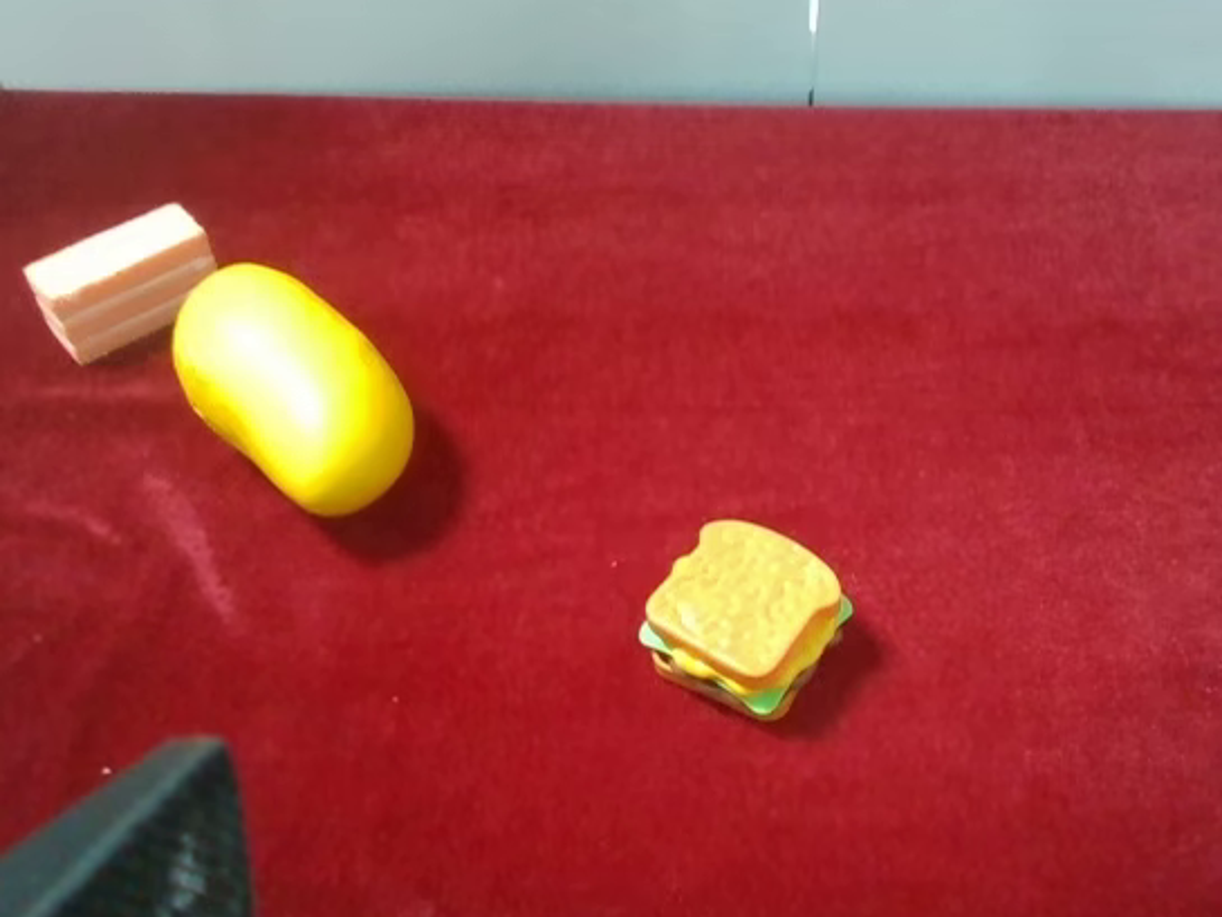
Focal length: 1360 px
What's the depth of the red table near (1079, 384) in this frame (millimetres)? 531
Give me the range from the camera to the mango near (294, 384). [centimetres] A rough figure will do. 46
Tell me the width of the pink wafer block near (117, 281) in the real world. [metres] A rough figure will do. 0.04
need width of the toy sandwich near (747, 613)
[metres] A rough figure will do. 0.06
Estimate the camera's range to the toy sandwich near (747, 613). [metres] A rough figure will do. 0.43
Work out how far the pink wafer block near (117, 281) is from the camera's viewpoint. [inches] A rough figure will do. 21
